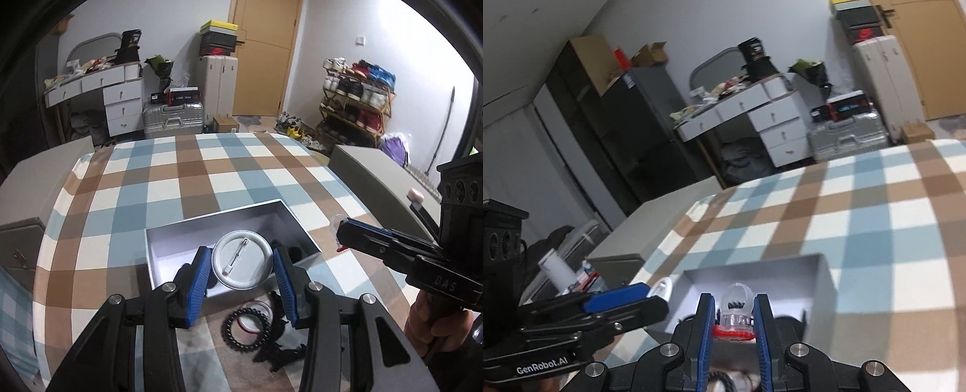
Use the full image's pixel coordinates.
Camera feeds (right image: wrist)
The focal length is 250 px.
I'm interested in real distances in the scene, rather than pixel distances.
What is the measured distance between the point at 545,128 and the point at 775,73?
2974mm

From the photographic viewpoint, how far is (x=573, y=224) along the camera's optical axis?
2.970 metres

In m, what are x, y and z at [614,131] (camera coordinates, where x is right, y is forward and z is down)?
(-1.120, 2.321, -0.700)

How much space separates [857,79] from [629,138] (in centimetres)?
205.7

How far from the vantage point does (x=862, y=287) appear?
8.50 inches

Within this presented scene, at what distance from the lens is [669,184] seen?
233.0 centimetres

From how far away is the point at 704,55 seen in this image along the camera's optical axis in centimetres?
203.8

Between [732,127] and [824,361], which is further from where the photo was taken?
[732,127]

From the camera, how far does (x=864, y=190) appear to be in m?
0.375

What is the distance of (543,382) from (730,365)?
169mm

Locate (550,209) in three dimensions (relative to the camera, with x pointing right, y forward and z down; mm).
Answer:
(-2327, 2762, 69)

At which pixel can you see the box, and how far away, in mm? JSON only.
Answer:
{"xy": [825, 291], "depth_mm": 186}

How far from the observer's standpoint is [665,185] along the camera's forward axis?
7.746ft

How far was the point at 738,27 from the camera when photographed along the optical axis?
70.33 inches

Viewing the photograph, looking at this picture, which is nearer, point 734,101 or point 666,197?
point 666,197

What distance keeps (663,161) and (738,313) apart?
86.63 inches

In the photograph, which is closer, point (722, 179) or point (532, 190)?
point (722, 179)

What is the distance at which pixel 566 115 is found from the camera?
8.134ft
